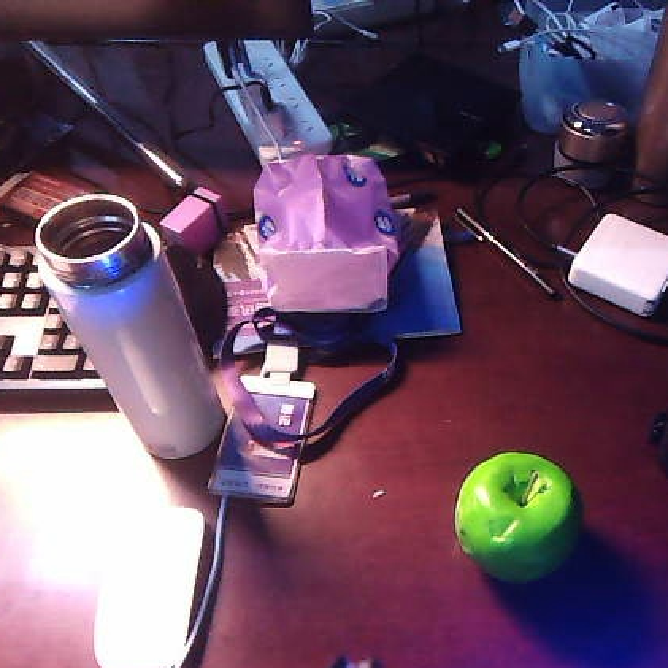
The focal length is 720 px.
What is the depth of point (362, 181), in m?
0.62
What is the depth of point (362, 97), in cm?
76.4
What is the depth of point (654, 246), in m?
0.64
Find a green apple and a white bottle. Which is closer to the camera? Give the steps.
Green apple: at (519, 506), depth ≈ 44.2 cm
White bottle: at (103, 268), depth ≈ 39.7 cm
Compare the depths: 39.7 < 44.2
Closer: white bottle
